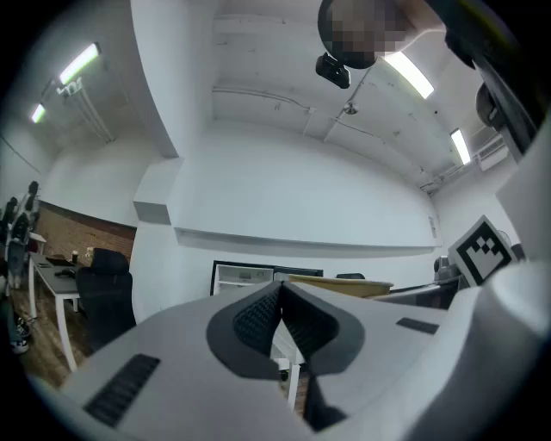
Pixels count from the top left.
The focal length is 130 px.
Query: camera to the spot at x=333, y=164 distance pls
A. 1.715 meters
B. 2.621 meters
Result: A.
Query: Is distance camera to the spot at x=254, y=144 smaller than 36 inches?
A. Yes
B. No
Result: B.
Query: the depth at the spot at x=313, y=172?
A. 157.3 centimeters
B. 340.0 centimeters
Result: A.
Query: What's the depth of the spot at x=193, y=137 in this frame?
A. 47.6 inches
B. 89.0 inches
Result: A.
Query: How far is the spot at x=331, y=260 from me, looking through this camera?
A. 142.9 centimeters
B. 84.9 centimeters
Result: A.
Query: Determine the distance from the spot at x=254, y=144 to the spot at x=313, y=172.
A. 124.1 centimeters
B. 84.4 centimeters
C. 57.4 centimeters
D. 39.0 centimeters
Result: B.
